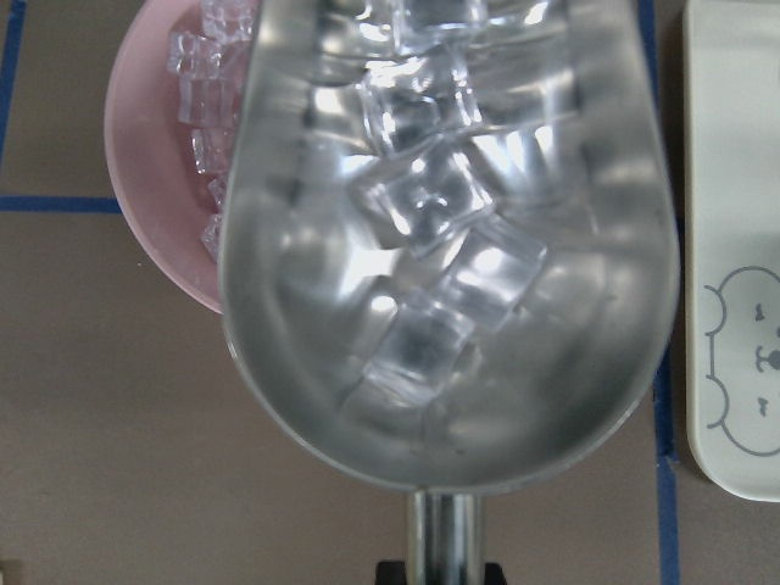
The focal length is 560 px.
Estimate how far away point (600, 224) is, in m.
0.162
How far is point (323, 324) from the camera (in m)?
0.149
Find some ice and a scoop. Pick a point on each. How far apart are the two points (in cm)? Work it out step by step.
Ice: pixel (423, 341), depth ~ 14.8 cm
Scoop: pixel (447, 261), depth ~ 15.6 cm
Difference in the image plane ~ 2.3 cm
Depth difference = 15.6 - 14.8 = 0.8 cm
Straight-line distance = sqrt(difference in the image plane**2 + depth difference**2) = sqrt(2.3**2 + 0.8**2) = 2.4 cm
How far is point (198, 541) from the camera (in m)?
0.304
